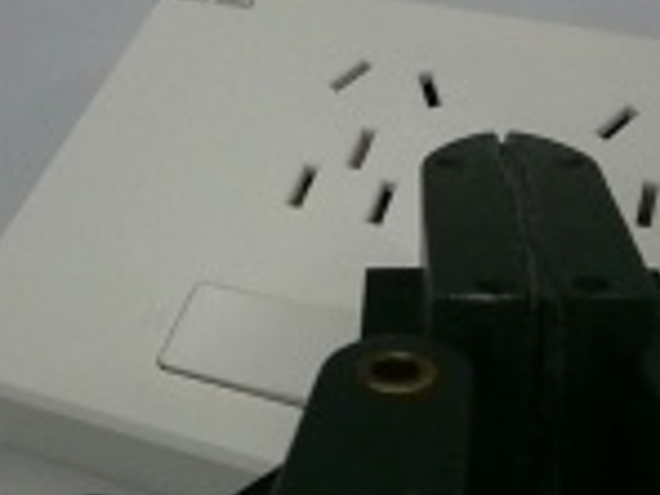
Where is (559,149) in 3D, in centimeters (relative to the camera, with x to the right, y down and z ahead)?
(2.9, -1.2, 11.9)

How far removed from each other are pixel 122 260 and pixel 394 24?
6.0 cm

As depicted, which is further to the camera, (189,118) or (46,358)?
(189,118)

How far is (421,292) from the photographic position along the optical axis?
9.5cm

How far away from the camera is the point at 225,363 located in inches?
5.25

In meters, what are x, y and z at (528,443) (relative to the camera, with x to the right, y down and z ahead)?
(0.017, 0.016, 0.082)

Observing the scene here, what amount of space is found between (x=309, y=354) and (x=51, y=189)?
53 millimetres

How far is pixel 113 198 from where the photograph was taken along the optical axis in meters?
0.152

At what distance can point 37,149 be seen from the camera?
0.636 ft

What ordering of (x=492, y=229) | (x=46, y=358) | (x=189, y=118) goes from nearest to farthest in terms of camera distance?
(x=492, y=229) → (x=46, y=358) → (x=189, y=118)

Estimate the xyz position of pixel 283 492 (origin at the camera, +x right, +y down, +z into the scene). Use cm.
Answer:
(-0.3, 1.5, 6.3)

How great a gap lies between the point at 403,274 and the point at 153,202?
0.200ft

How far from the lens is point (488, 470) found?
0.082 meters

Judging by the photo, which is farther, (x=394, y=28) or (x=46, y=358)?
(x=394, y=28)

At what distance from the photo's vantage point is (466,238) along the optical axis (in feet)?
0.299

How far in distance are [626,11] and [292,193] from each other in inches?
3.50

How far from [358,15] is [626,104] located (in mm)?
49

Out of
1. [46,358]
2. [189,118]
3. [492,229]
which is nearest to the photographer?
[492,229]

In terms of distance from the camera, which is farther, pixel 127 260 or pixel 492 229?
pixel 127 260

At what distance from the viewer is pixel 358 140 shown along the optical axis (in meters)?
0.151

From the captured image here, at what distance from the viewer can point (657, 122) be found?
144 millimetres

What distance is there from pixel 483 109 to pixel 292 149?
31 mm

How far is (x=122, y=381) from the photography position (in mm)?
135
